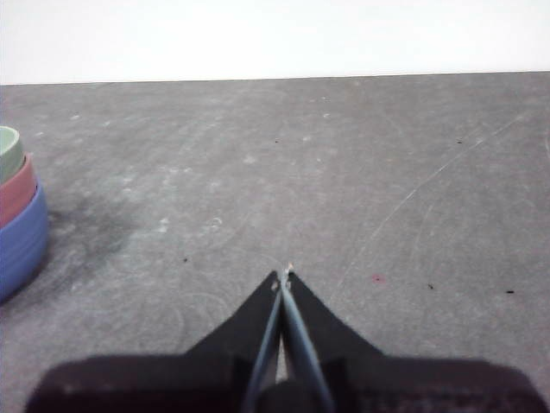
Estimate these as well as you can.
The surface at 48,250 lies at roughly 36.0 centimeters from the camera.
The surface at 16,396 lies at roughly 23.9 centimeters from the camera.
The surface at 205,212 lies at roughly 39.1 centimeters from the camera.
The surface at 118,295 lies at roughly 30.4 centimeters from the camera.
